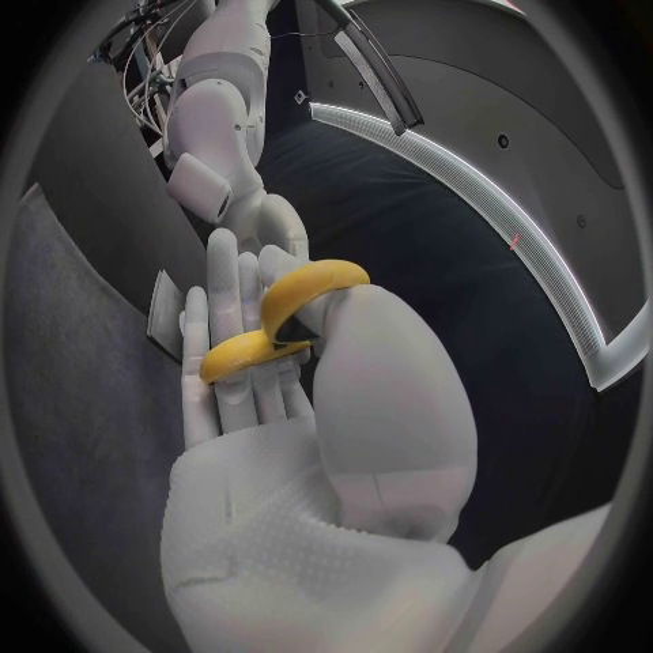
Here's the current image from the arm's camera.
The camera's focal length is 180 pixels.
Q1. Judge whether the spot at (445, 229) lies more than 0.4 metres away from the camera. Return a boolean.
A1. True

Q2. Camera-to-spot at (304, 202) range? Answer in a sentence.
A2. The depth at the spot at (304, 202) is 1.141 metres.

Q3. Check if the spot at (449, 237) is closer to camera than the spot at (456, 312). Return a boolean.
A3. False

Q4. If you stretched a string from the spot at (445, 229) straight to the spot at (419, 161), how long would it be? Answer in a sentence.
A4. The spot at (419, 161) lies at a distance from the spot at (445, 229) of about 0.619 metres.

Q5. ok so the spot at (340, 203) and the spot at (463, 361), which one is further away from the camera in this shot
Answer in a sentence.
A5. As for the spot at (340, 203) and the spot at (463, 361), the farther away is the spot at (340, 203).

Q6. Now find how far the spot at (463, 361) is from the spot at (340, 203). Answer in a sentence.
A6. Measured point to point, the spot at (340, 203) and the spot at (463, 361) are 1.013 metres apart.

